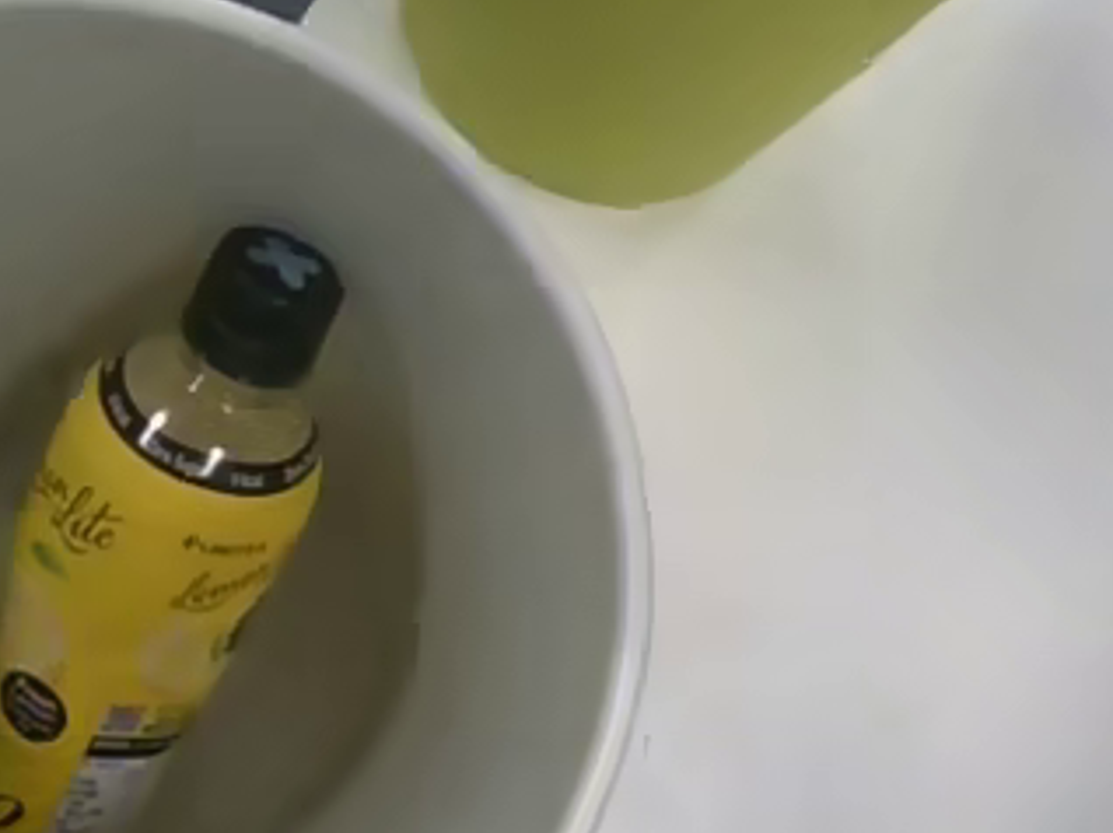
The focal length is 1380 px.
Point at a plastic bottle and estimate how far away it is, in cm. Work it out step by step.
Pixel: (155, 565)
Opposite edges: (21, 501), (250, 615)
Size in pixels = √((250 - 21)² + (615 - 501)²) = 256 px
Physical size ≈ 6.2 cm
Depth = focal length · physical size / size in pixels = 1380 · 6.2 / 256 = 33.4 cm
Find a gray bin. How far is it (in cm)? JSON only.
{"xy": [579, 547], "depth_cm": 25.8}
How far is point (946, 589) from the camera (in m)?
0.483
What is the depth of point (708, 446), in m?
0.485
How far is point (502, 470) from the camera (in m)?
0.292
